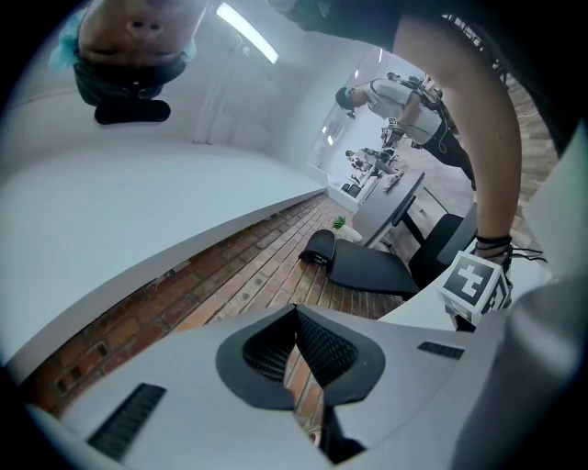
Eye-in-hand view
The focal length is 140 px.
From the look of it, the point at 277,298 is 0.511 meters from the camera.
From where the picture was taken, the point at 177,316 is about 0.292 meters away.
distance from the point at 216,271 to the point at 364,301 is roughly 0.790 meters
Seen from the camera, the point at 364,301 lies at a depth of 0.722 meters.
